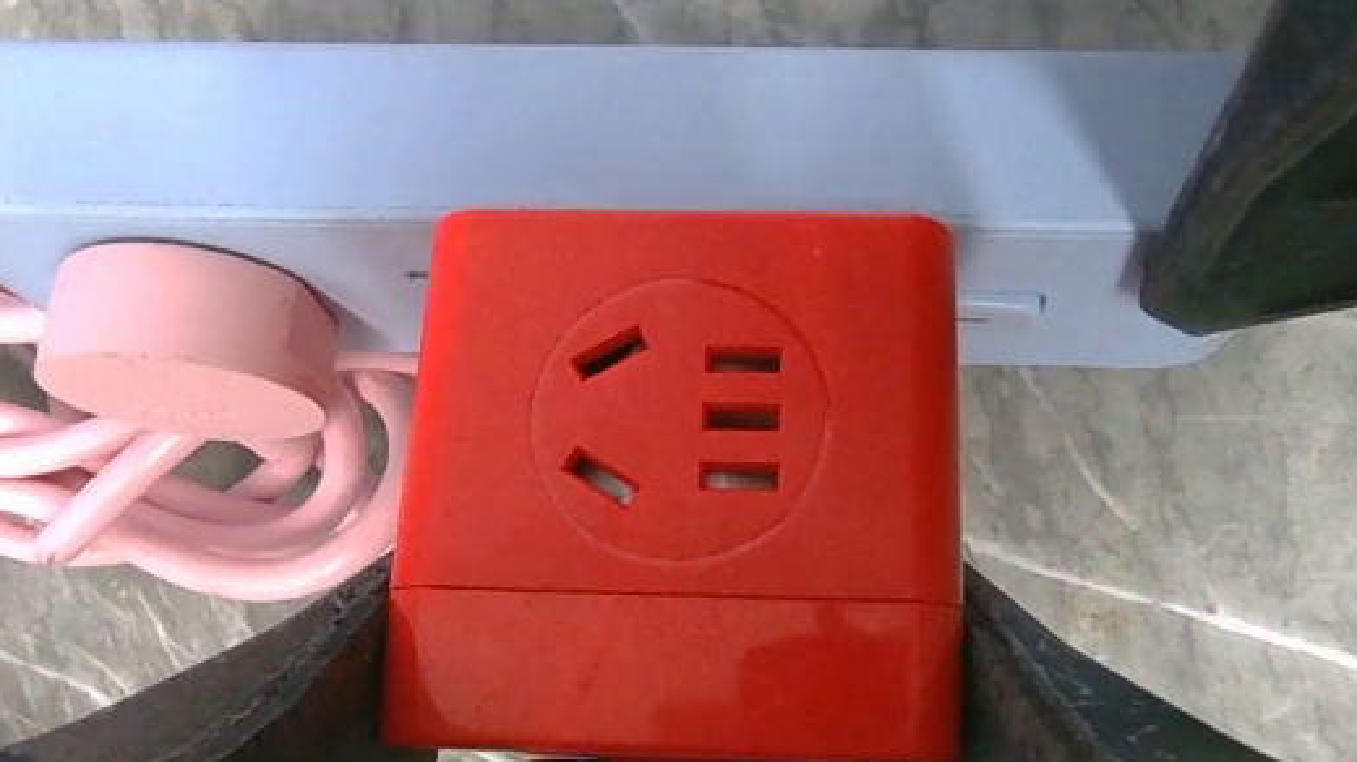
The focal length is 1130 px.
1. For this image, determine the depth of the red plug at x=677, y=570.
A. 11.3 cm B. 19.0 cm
A
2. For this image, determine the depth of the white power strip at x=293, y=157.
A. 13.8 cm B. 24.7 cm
A
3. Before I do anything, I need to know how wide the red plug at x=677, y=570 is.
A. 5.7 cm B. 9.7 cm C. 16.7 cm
A
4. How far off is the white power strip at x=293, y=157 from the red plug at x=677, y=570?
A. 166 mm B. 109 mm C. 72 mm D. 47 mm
C
